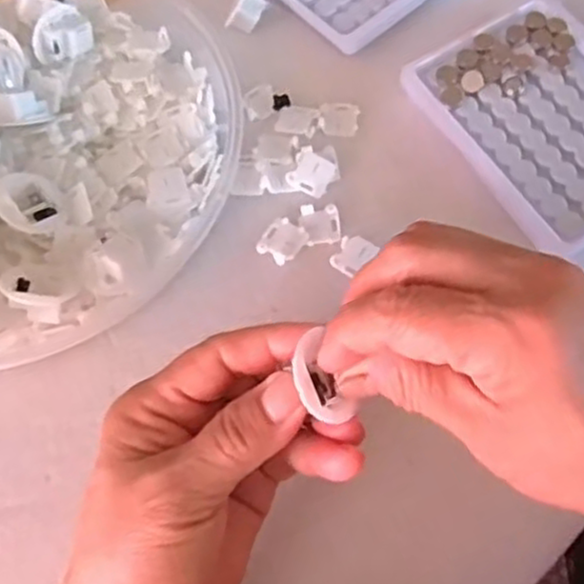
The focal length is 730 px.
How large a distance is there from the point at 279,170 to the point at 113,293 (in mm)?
104

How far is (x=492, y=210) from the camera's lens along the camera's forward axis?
1.148 ft

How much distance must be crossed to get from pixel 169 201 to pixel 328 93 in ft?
0.35

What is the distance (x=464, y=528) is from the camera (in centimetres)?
30.9

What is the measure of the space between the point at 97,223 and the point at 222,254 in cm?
6.1

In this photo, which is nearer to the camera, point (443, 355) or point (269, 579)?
point (443, 355)

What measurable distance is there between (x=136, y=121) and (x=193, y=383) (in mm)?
163

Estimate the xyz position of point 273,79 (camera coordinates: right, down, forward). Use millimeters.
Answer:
(-10, -118, 399)

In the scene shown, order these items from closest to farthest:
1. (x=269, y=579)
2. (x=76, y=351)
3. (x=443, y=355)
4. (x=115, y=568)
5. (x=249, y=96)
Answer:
(x=443, y=355) → (x=115, y=568) → (x=269, y=579) → (x=76, y=351) → (x=249, y=96)

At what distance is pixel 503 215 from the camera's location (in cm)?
34.7

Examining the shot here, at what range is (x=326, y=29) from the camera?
39.5cm

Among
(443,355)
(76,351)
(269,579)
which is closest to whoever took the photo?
(443,355)

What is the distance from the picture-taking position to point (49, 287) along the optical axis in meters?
0.33

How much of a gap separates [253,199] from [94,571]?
0.19 metres

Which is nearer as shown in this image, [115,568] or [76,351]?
[115,568]

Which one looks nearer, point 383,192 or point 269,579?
point 269,579

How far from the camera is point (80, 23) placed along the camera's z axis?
1.236 ft

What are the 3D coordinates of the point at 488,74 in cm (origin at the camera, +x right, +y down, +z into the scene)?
(10.1, -11.2, 36.7)

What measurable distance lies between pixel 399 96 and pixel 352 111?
0.085ft

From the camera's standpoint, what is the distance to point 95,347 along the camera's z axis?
1.157 ft

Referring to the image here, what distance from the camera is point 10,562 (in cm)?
31.7

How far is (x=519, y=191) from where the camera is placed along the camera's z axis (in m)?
0.34

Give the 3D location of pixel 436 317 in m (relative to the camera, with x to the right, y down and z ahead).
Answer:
(0.042, 0.007, 0.209)
